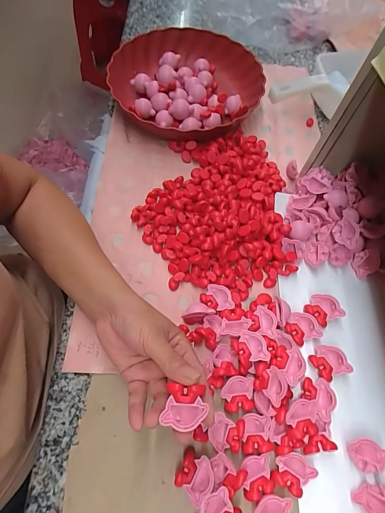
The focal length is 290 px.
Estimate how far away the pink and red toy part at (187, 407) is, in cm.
22.7
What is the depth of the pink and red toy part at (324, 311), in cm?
33.5
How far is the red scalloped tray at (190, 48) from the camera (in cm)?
50.9
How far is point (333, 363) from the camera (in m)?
0.308
